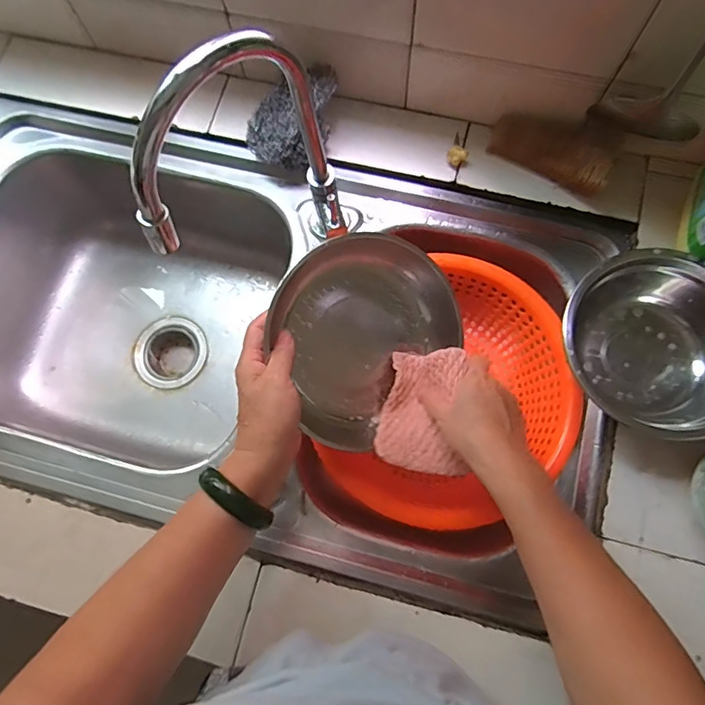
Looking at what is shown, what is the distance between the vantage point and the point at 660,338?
481 mm

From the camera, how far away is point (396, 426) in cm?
46.4

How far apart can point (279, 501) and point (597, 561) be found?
272 mm

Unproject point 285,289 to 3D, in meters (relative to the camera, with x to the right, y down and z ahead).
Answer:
(-0.054, -0.051, 0.410)

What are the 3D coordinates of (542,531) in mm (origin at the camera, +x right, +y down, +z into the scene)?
(133, 126, 353)

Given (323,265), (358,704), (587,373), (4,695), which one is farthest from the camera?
(587,373)

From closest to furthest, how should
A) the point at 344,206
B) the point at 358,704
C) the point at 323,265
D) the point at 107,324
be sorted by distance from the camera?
the point at 358,704
the point at 323,265
the point at 344,206
the point at 107,324

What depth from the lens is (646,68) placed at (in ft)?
1.454

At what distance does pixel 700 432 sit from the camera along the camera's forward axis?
41.2 cm

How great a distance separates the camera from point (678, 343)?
47.4 centimetres

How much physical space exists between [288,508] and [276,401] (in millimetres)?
148

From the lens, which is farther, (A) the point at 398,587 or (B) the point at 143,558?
(A) the point at 398,587

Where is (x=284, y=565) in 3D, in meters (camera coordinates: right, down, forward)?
(-0.061, 0.191, 0.451)

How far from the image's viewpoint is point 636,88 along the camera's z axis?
1.510 feet

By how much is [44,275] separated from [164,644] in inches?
20.41

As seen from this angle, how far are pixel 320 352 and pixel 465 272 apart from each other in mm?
191

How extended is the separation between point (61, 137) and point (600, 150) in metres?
0.615

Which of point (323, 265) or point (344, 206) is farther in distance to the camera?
point (344, 206)

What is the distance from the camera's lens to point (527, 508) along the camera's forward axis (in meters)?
0.364

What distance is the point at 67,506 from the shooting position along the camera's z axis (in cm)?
46.0

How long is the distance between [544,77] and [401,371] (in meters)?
0.317

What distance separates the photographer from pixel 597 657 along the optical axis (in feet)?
0.995

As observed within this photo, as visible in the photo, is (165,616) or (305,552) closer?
(165,616)
